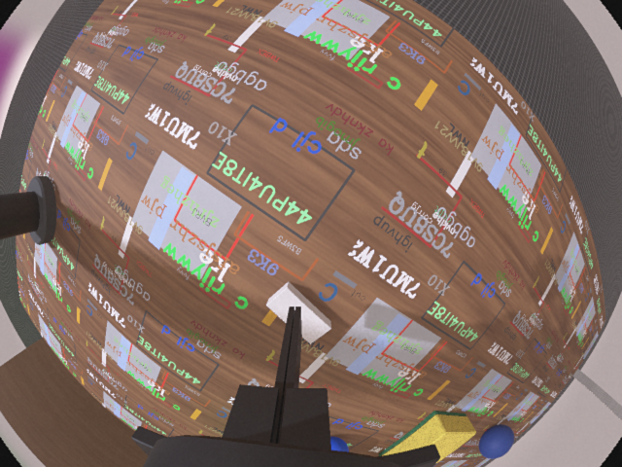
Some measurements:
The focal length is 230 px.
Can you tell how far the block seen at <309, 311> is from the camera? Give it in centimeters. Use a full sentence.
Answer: The picture puts the block seen at <309, 311> at a depth of 15.6 cm.
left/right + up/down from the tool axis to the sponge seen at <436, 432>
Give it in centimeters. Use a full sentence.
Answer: The sideways and vertical offset from the gripper's axis to the sponge seen at <436, 432> is 15.1 cm right and 17.7 cm down.
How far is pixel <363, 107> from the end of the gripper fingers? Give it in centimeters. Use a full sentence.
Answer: The distance separating pixel <363, 107> from the fingertips is 14.8 cm.
